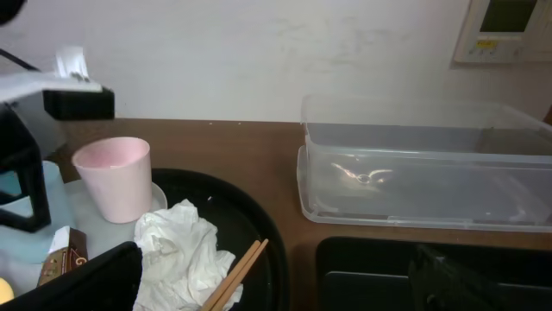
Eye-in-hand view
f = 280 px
Reading the image from its top edge downward, does the light blue cup seen at (x=26, y=245) come after the pink cup seen at (x=127, y=180)? Return JSON. Answer: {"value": "yes"}
After rotating the picture half a turn, is the light blue cup seen at (x=26, y=245) on the right or left of the pink cup seen at (x=127, y=180)? Return JSON. Answer: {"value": "right"}
Suppose a gust pushed the light blue cup seen at (x=26, y=245) leftward in the camera's view. Would that bring it nearer to the pink cup seen at (x=127, y=180) side to side? Return JSON. Answer: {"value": "no"}
